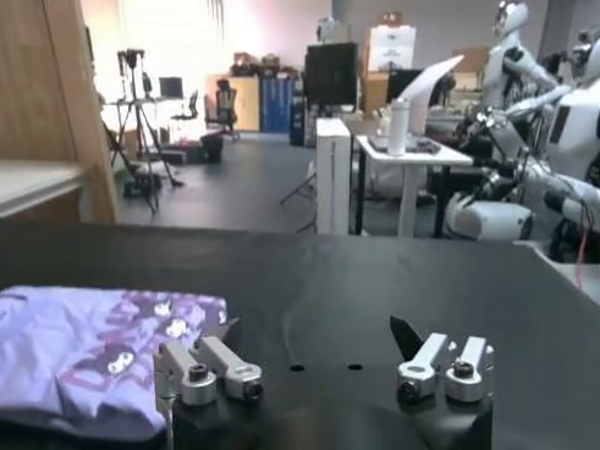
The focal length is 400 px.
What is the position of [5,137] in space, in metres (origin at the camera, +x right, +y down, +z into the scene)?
(-1.158, -0.343, 1.564)

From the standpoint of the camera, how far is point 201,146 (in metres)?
5.247

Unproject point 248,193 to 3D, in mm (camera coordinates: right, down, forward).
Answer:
(-503, -303, 3944)

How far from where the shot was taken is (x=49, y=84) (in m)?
1.510

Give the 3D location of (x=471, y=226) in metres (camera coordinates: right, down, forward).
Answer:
(1.158, 0.013, 2.722)

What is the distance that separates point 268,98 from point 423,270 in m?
5.926

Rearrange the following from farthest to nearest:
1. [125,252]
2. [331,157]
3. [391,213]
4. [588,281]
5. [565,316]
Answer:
1. [391,213]
2. [588,281]
3. [331,157]
4. [125,252]
5. [565,316]

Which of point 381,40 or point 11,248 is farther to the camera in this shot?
point 381,40

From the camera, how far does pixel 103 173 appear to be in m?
1.312

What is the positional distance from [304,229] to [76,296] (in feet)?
8.400

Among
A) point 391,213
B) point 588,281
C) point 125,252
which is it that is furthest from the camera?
point 391,213

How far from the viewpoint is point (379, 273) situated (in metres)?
0.598

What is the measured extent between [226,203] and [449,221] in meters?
1.932

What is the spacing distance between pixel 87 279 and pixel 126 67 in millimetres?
3814

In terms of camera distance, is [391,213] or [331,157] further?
[391,213]

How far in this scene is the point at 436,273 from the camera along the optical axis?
0.600m

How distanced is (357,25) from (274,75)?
1400 mm

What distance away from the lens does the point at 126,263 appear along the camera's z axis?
0.619 metres

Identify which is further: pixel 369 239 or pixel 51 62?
pixel 51 62

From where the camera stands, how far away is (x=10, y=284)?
55.5cm

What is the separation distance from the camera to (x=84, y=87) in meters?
1.413

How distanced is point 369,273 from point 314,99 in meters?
1.902

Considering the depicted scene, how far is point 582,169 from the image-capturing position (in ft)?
5.645
